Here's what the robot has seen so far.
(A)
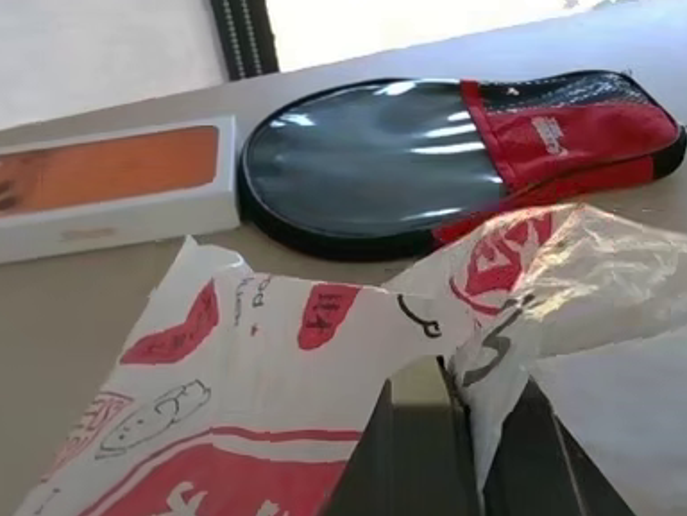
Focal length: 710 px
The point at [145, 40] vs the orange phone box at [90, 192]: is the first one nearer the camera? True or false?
False
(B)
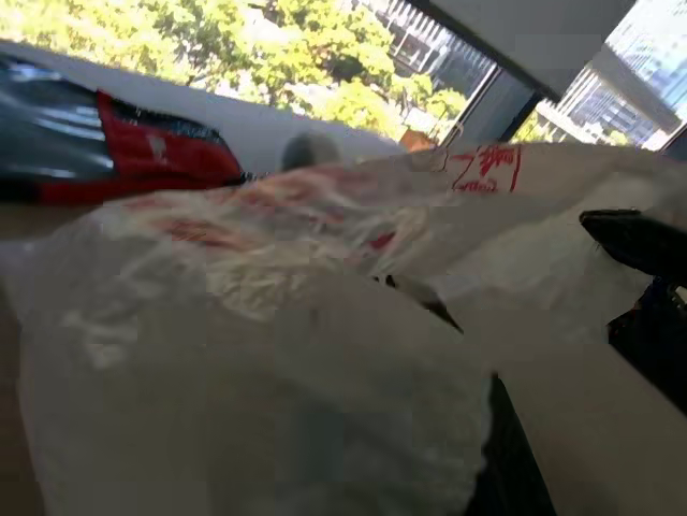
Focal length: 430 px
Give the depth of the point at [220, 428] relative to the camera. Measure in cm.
8.8
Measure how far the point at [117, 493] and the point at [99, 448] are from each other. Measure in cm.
1.1
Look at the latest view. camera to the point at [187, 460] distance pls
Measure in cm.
8.9
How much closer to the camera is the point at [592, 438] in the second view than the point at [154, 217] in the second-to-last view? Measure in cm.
24.1
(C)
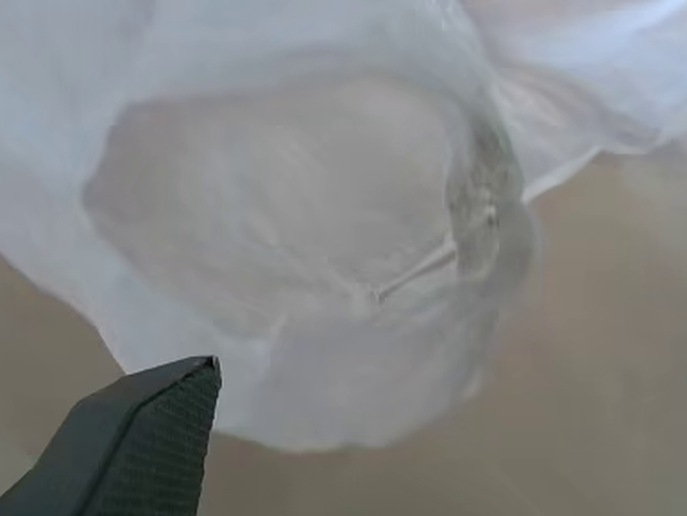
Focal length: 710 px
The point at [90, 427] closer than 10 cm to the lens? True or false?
True
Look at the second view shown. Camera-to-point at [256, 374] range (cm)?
9.1
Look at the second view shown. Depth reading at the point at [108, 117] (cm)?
37.4
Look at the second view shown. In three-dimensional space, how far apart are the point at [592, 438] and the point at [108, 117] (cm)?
42.5
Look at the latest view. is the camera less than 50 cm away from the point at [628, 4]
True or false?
True
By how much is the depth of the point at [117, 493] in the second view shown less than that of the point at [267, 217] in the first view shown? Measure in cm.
32.3
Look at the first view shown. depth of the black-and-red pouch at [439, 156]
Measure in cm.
43.9
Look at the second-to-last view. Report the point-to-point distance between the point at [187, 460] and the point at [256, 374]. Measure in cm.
2.3
